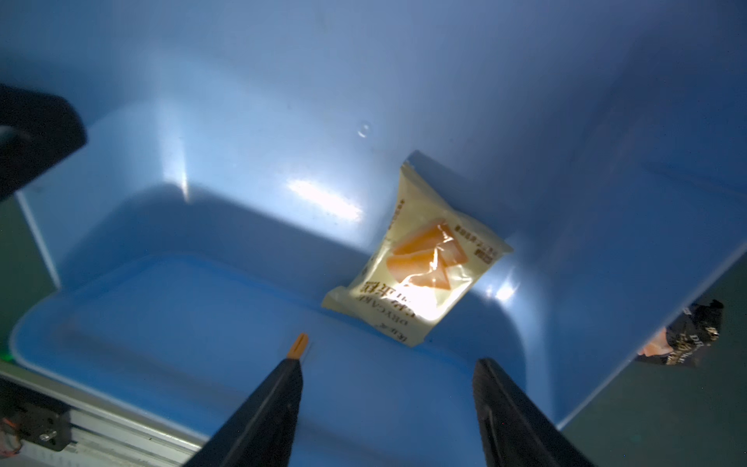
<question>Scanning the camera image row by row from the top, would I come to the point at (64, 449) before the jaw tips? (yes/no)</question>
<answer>No</answer>
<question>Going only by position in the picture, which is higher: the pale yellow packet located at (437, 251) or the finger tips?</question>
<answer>The pale yellow packet located at (437, 251)</answer>
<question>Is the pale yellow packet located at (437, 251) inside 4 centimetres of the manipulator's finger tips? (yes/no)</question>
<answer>No</answer>
